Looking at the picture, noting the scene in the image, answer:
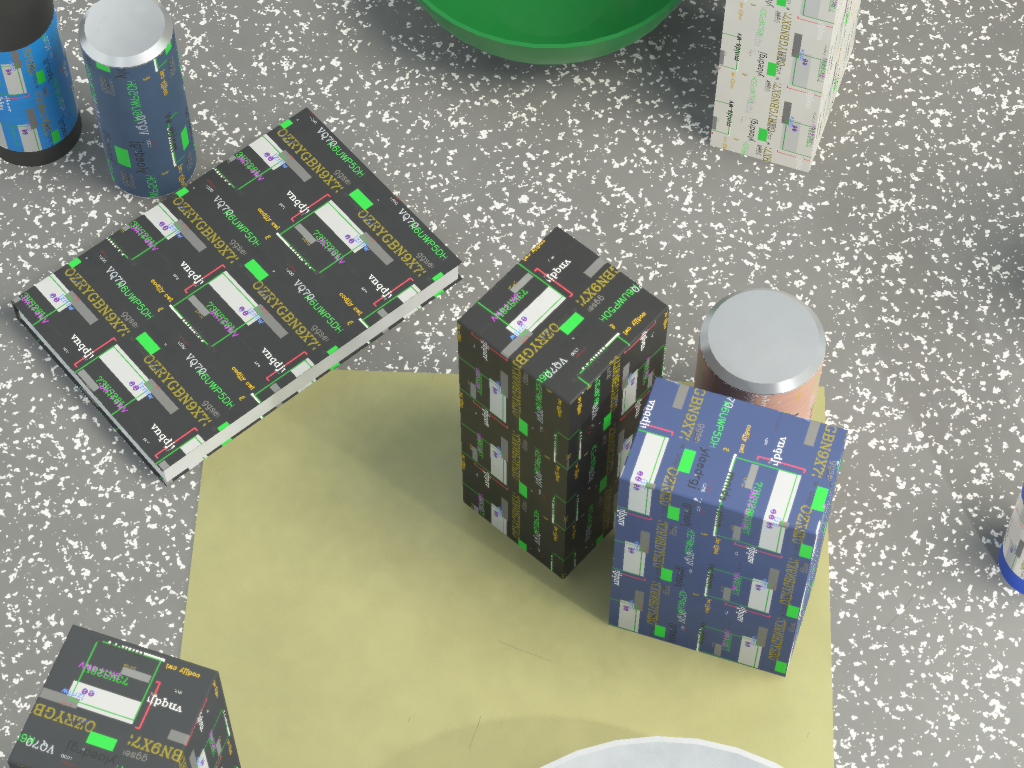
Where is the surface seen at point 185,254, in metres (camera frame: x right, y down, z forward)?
(-0.190, -0.075, 1.489)

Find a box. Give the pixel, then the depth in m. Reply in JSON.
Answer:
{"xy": [555, 396], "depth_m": 1.242}

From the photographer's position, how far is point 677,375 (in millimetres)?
1468

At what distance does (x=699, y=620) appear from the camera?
134.5 centimetres

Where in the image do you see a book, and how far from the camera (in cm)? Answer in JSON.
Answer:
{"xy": [236, 294], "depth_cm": 147.5}

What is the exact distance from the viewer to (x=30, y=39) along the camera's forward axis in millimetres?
1450

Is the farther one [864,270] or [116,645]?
[864,270]

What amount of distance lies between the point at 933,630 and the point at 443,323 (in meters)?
0.333

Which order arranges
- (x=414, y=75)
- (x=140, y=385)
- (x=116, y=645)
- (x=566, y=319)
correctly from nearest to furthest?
(x=116, y=645), (x=566, y=319), (x=140, y=385), (x=414, y=75)

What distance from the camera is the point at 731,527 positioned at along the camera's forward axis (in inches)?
49.19

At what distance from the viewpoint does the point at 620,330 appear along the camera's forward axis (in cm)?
125.9

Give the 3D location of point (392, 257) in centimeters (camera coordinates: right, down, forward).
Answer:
(-7.0, -7.4, 148.8)

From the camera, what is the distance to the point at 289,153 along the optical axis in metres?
1.527

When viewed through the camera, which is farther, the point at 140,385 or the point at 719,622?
the point at 140,385

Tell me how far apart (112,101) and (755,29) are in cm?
36.6

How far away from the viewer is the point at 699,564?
1.293m

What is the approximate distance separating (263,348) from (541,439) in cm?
23.3

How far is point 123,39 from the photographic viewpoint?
142.4 centimetres

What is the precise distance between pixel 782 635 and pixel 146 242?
44.5 centimetres
